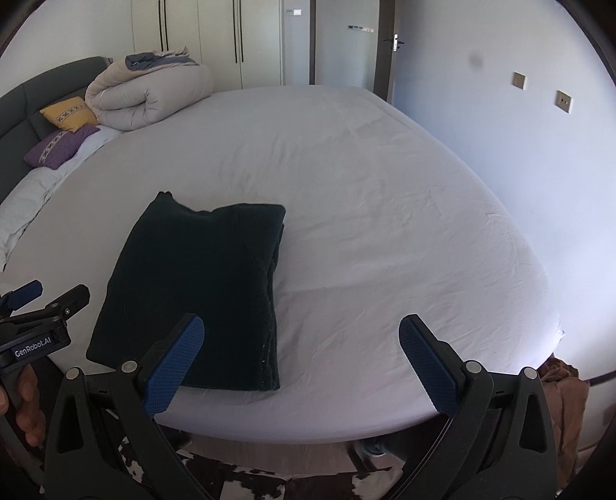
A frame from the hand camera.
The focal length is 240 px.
What is the distance between the camera and the spot at pixel (x=104, y=324), in inches? In this image, the depth of the spot at pixel (x=104, y=324) is roughly 8.2 inches.
Give the depth of the spot at pixel (x=149, y=155) relative to the camera. (in inches) Relative to the camera, the spot at pixel (x=149, y=155) sits at a depth of 23.6 inches.
The spot at pixel (x=303, y=173) nearer to the lens than the spot at pixel (x=180, y=350)? no
Report the depth value at the spot at pixel (x=138, y=349). (in inches) Seen from the camera, the spot at pixel (x=138, y=349) lies at a depth of 7.6 inches.
Does the spot at pixel (x=239, y=244) or the spot at pixel (x=382, y=70) sit farther from the camera? Between the spot at pixel (x=239, y=244) and the spot at pixel (x=382, y=70), the one lying at greater depth is the spot at pixel (x=382, y=70).
